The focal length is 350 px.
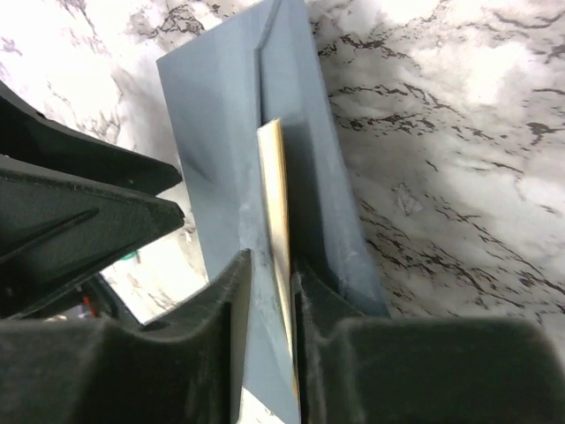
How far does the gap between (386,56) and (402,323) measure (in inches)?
3.73

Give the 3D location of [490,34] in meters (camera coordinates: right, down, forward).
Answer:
(0.054, -0.047, 0.089)

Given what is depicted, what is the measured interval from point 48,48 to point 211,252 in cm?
25.1

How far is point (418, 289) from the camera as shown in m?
0.128

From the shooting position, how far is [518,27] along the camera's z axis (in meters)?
0.085

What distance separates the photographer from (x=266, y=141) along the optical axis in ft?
0.395

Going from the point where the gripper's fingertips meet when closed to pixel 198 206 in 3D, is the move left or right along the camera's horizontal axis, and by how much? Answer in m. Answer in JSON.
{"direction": "left", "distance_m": 0.046}

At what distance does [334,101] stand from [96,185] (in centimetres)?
10.3

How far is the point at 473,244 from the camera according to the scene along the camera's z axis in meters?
0.110

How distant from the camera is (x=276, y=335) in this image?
0.177 metres

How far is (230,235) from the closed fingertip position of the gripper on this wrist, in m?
0.047

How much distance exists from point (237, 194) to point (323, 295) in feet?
0.288

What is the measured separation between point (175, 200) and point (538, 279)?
202mm

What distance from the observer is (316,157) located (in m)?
0.124

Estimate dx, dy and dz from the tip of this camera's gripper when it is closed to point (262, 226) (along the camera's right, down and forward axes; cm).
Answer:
(-0.5, -1.4, 1.0)

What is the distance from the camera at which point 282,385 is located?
201 mm

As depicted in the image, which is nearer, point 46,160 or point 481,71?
point 481,71

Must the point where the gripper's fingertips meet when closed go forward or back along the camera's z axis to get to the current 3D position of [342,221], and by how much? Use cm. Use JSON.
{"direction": "back", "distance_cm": 2.5}

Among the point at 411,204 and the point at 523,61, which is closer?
the point at 523,61

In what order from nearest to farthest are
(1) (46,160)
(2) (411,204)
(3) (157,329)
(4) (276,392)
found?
(3) (157,329) → (2) (411,204) → (1) (46,160) → (4) (276,392)

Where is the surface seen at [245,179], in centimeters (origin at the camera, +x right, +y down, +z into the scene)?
(-1.8, -1.6, 16.1)

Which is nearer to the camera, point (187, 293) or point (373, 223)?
point (187, 293)

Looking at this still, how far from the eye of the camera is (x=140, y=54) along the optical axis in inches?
8.08

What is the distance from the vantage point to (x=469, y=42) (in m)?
0.093

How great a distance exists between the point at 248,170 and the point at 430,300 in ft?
0.302

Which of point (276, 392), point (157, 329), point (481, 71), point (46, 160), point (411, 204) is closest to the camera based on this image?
point (157, 329)

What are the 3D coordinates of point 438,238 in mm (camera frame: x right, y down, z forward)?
(52, 8, 117)
